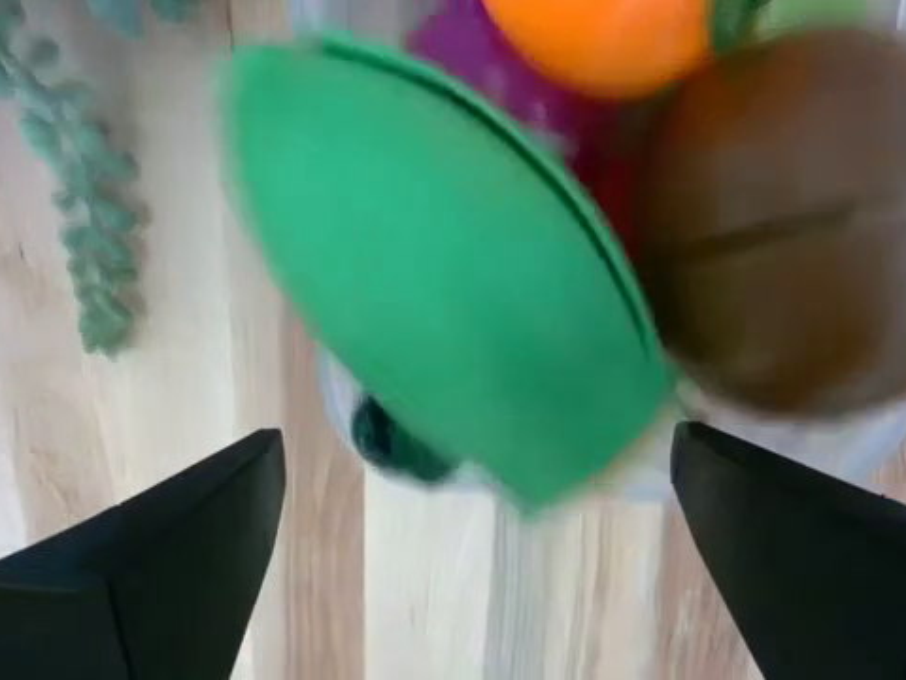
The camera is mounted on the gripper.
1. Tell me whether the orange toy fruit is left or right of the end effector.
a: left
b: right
b
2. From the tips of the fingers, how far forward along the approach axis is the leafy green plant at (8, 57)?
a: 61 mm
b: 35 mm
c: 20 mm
a
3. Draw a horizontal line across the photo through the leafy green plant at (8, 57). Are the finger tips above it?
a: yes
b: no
b
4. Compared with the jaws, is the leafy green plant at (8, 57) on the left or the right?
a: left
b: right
a
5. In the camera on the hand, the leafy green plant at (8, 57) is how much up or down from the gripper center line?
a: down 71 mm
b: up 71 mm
b
